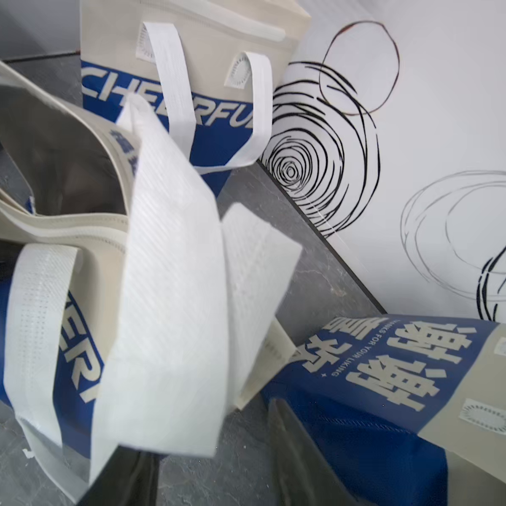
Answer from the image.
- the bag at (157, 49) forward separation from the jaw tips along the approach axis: 0.20 m
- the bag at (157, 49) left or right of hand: left
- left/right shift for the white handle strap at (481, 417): right 0.19 m
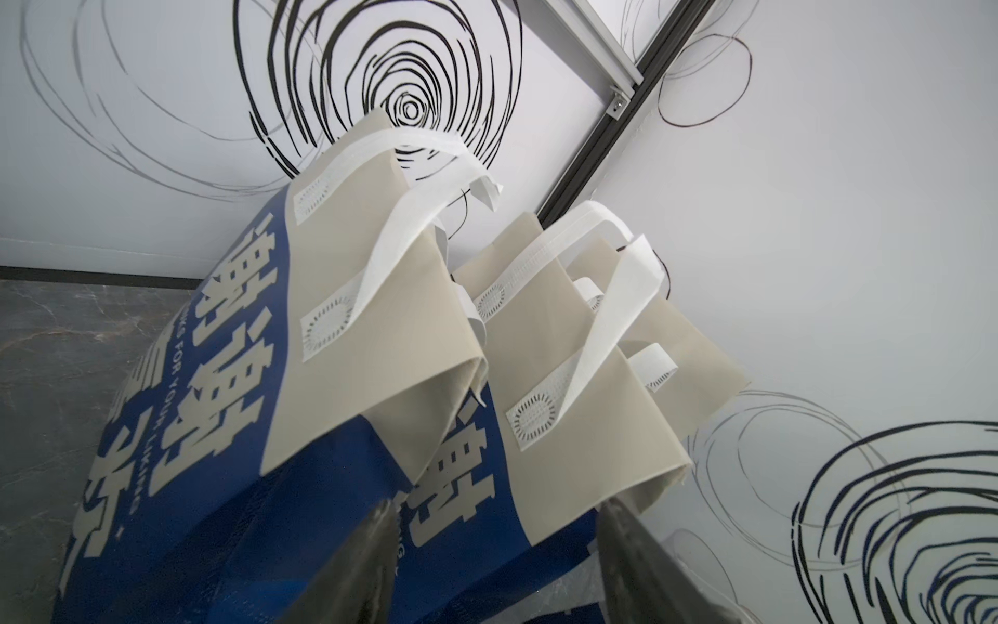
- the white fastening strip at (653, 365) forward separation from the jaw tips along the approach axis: 0.19 m
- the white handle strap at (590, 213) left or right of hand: right
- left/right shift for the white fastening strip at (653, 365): right 0.14 m
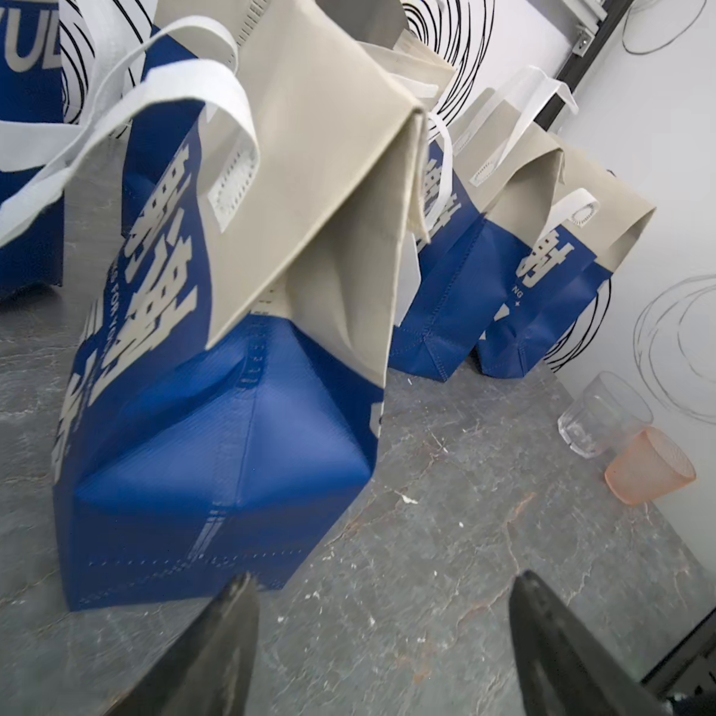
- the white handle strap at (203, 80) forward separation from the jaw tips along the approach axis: 0.08 m
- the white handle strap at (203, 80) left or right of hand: left
